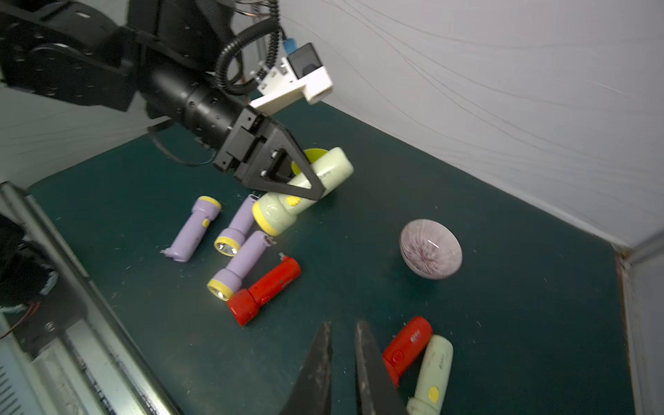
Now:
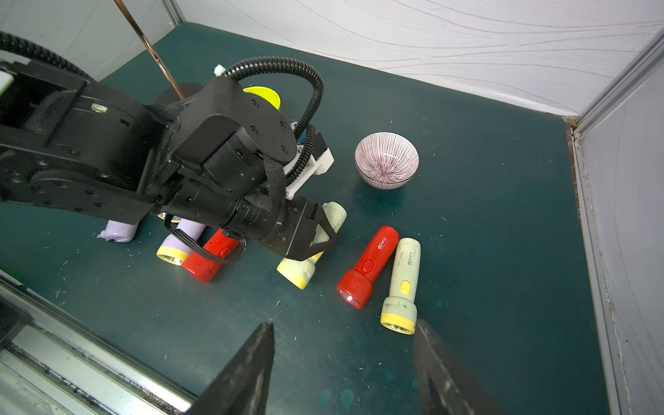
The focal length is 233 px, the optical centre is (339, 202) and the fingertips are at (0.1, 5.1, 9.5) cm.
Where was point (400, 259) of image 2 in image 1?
[432, 359]
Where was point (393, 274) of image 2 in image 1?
[421, 373]
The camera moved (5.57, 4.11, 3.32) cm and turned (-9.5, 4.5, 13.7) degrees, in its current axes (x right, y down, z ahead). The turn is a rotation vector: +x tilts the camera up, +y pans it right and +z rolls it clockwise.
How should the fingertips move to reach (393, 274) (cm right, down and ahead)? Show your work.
In image 1: (421, 373)
Lens distortion: small
Without the rotation = (421, 373) rotated by (9.5, -4.5, -13.7) degrees = (424, 298)
Parallax in x = 424 - 393 = 31 px
Pixels from centre = 424 - 339 = 85 px
Depth = (focal length × move right - pixels from centre × move ahead) / parallax = (233 × 5.57 - 85 × 3.32) / 31 = (1297.81 - 282.2) / 31 = 1015.61 / 31 = 32.8 cm
Right of the camera ≈ 7.5 cm
Down from the camera ≈ 9.5 cm
From the fingertips = (right, down, depth) - fingertips = (7.5, 9.5, 32.8) - (0.1, 5.1, 9.5) = (7.4, 4.4, 23.3) cm
Between the fingers? no
